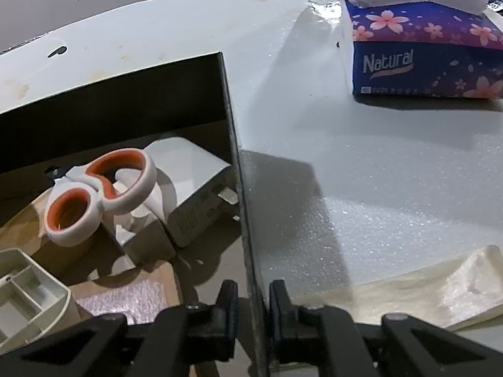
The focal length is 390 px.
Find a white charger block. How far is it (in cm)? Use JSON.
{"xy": [192, 178], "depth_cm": 18.5}
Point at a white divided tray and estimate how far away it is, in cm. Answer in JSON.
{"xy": [5, 299], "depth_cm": 14.4}
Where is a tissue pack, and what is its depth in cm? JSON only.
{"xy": [416, 47], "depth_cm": 21.7}
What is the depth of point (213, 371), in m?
0.15
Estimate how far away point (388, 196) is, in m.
0.20
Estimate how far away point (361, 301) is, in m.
0.16
